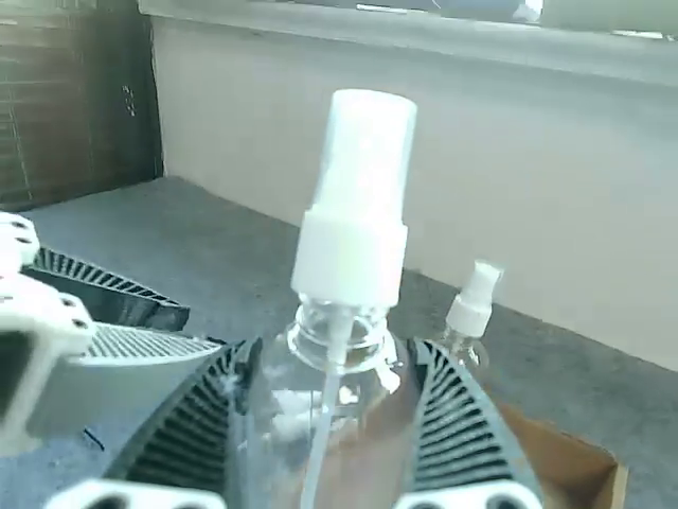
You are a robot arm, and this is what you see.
(1) When you look at this picture and think about how far things are from the camera, which would you say is nearer, the point at column 430, row 283 or the point at column 249, row 382?
Solution: point at column 249, row 382
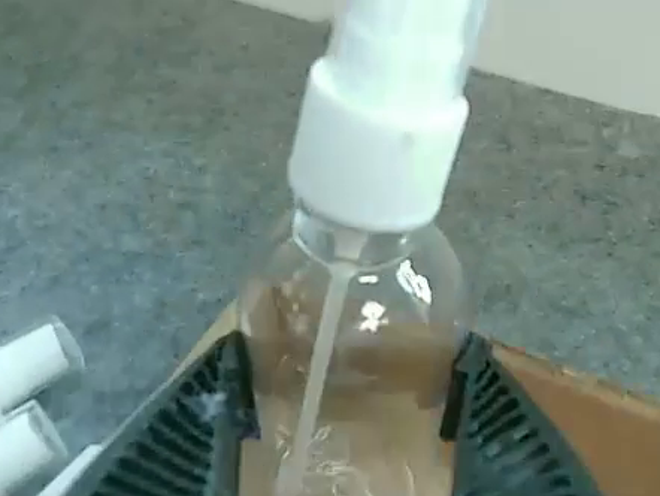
(2) When you look at this picture and think about how far things are from the camera, which would you say is nearer, the point at column 539, row 259 or the point at column 48, row 8?
Solution: point at column 539, row 259
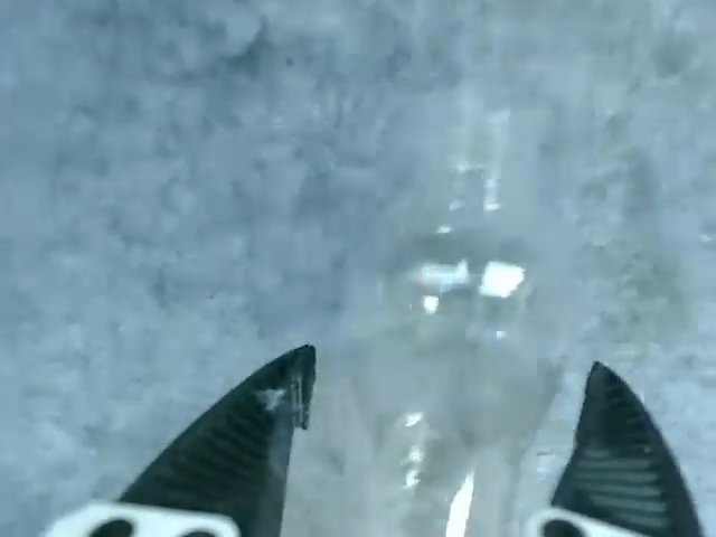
(3) When you look at this picture and think about how far things are from the camera, which would you say is nearer, the point at column 57, row 432 or the point at column 597, row 499?
Solution: point at column 597, row 499
